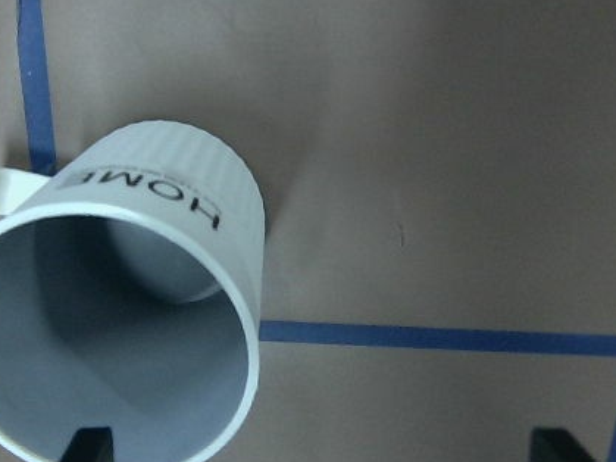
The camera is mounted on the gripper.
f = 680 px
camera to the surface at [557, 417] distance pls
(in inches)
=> ~11.8 inches
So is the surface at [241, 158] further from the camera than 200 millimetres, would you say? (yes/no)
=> yes
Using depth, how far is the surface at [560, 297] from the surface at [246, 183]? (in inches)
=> ~5.3 inches
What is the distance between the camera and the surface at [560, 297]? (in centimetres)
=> ~27.8 centimetres
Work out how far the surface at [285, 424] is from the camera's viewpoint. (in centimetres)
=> ~30.1 centimetres
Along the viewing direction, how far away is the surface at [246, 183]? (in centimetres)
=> ~23.5 centimetres
